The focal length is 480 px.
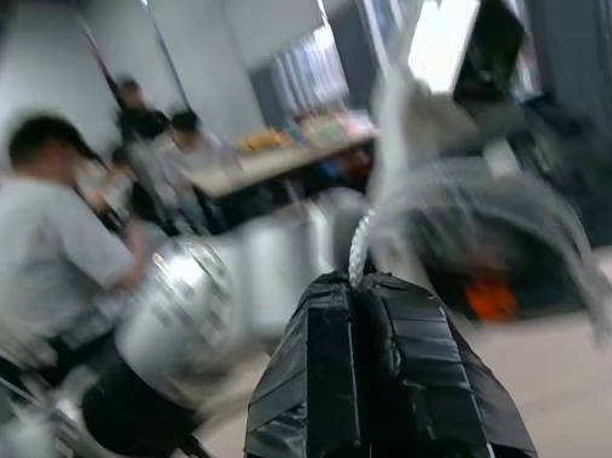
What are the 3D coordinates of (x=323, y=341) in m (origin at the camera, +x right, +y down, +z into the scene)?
(0.002, 0.016, 0.067)

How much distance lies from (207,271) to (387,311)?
0.156m

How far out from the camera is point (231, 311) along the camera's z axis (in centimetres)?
21.1

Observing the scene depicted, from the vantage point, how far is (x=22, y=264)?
1035 mm

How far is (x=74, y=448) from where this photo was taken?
23.4 cm

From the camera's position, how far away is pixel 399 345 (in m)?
0.065

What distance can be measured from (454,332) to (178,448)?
0.222 m

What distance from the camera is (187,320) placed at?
0.213m

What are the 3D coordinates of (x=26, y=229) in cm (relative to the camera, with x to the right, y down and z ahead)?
(-59.9, 0.0, 102.5)

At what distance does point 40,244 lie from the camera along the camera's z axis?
1034 millimetres

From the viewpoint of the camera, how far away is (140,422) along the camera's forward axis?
0.761 feet

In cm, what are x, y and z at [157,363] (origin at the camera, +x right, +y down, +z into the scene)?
(-6.9, 6.3, 22.1)

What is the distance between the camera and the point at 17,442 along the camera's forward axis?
24.8cm

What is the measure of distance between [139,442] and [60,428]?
0.042 metres

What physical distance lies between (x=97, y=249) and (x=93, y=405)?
0.907 m

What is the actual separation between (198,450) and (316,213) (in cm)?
15.6

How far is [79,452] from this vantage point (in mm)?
234

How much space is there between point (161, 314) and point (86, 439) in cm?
7.8
